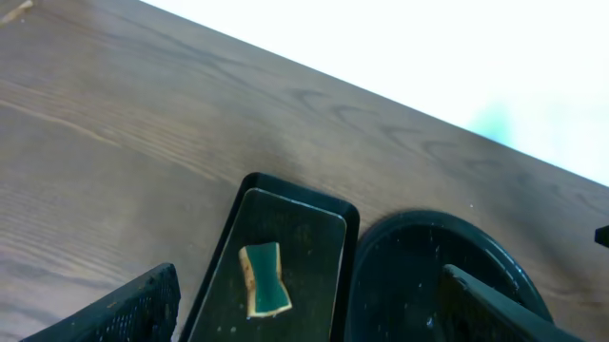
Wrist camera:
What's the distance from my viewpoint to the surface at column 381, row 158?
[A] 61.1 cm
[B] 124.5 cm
A

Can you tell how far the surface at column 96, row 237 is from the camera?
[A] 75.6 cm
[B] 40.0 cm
B

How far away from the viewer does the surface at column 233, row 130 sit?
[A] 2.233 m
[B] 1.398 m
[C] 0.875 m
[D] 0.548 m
D

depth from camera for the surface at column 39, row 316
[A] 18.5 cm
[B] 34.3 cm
B

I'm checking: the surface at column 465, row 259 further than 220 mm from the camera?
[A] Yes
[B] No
A

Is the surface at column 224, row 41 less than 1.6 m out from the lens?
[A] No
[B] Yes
B

